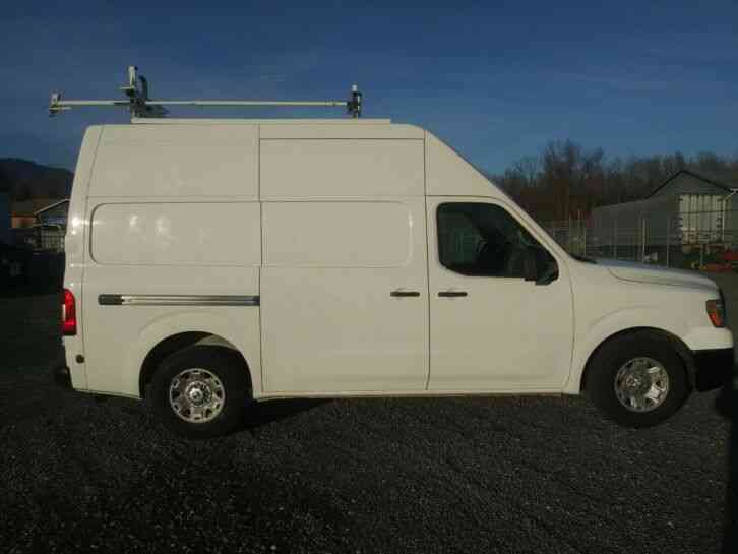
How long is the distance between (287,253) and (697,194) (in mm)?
41282

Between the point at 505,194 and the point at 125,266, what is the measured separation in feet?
10.5

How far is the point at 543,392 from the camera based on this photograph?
5.21m

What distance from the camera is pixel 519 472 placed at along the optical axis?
4383mm

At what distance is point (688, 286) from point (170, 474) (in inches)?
176

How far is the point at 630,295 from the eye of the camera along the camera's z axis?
5129 millimetres

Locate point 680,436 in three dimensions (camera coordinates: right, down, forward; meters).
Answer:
(2.55, 1.31, 5.03)

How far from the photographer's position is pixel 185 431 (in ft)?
16.7

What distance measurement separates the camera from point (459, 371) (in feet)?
16.7

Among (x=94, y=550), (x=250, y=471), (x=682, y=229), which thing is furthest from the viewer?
(x=682, y=229)

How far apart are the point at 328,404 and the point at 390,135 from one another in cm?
267

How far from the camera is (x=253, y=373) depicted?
508cm

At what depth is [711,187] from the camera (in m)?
41.9

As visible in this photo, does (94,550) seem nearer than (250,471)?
Yes

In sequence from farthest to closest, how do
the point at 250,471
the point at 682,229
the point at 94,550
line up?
the point at 682,229 > the point at 250,471 > the point at 94,550

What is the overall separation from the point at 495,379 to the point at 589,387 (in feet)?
2.65

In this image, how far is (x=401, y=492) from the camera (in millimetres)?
4098

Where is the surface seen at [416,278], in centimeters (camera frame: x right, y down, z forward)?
(39, 1, 505)

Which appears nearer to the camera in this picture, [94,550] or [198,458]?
[94,550]

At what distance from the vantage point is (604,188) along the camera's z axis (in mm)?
67625

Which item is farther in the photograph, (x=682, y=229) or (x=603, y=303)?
(x=682, y=229)

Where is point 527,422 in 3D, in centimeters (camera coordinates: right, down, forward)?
(140, 129, 543)

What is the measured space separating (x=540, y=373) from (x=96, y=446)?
369 cm
